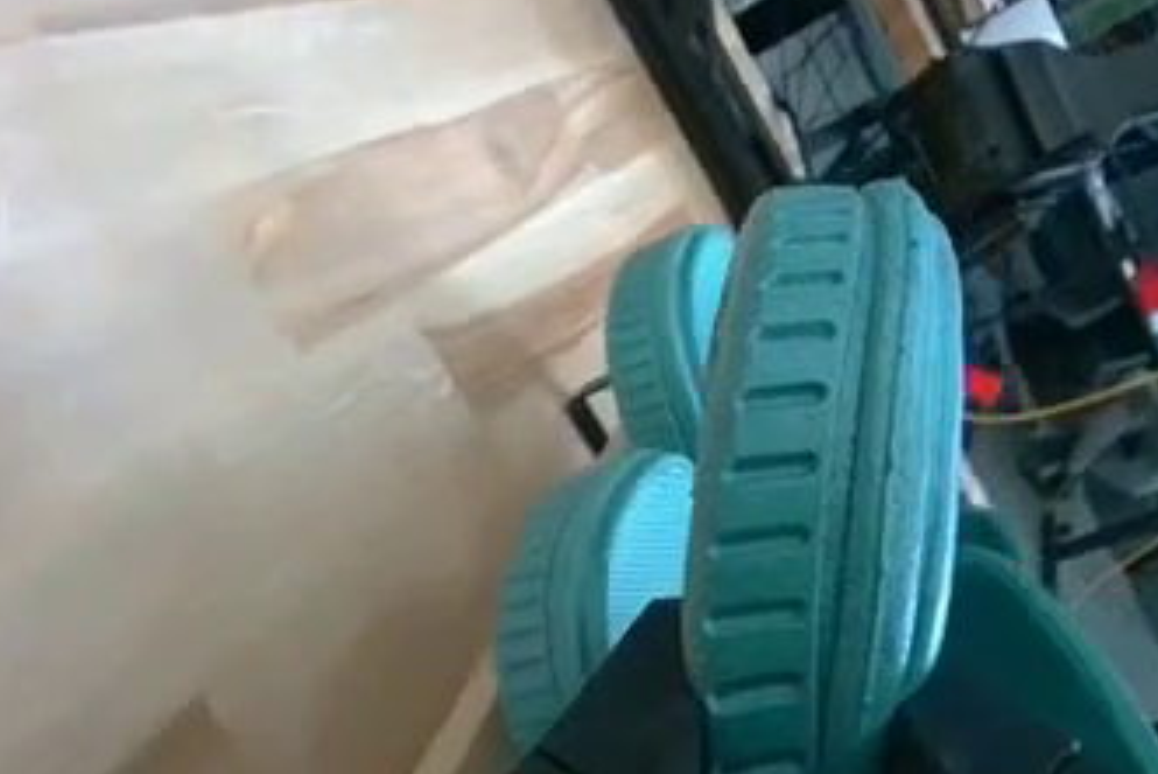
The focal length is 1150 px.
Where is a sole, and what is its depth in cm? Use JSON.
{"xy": [806, 481], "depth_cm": 8.8}
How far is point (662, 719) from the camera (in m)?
0.08
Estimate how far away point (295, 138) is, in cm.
30.7
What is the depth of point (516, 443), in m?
0.34
